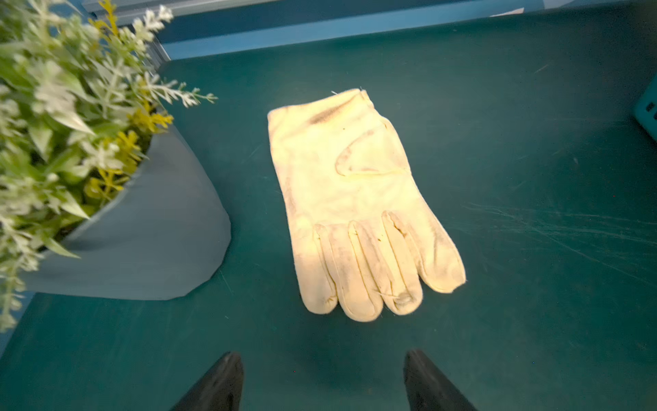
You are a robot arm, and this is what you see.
* **more distant of the spot at pixel (68, 101) / the spot at pixel (261, 289):** the spot at pixel (261, 289)
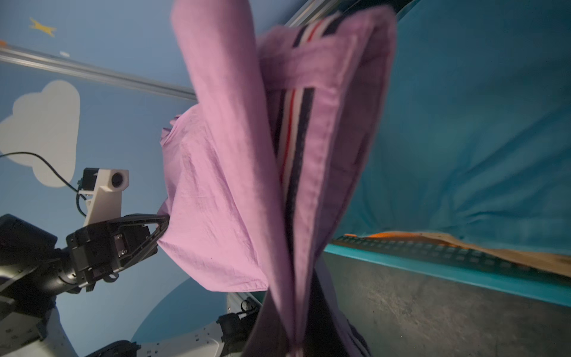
* **more distant of the spot at pixel (176, 303) / the spot at pixel (69, 189):** the spot at pixel (176, 303)
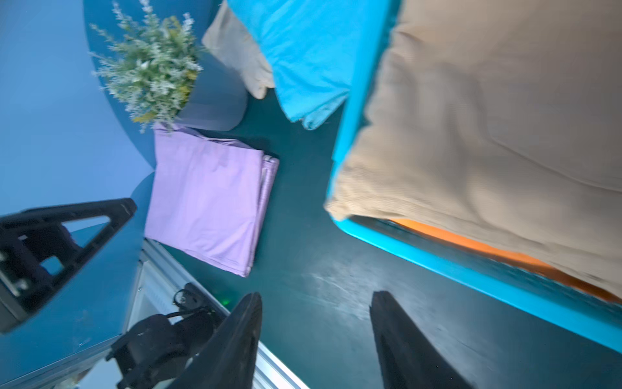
* **more distant of the spot at pixel (131, 169) / the spot at pixel (535, 201):** the spot at pixel (131, 169)
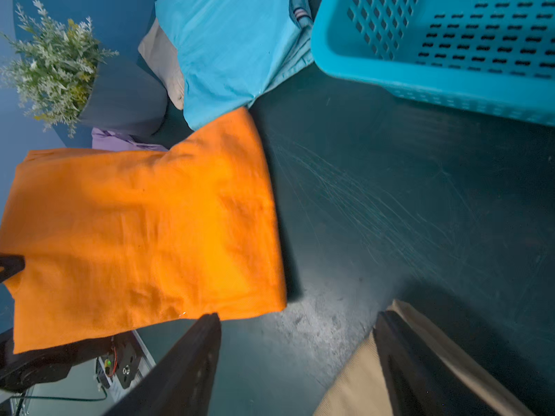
* **more distant of the spot at pixel (380, 339) / the spot at pixel (407, 315):** the spot at pixel (407, 315)
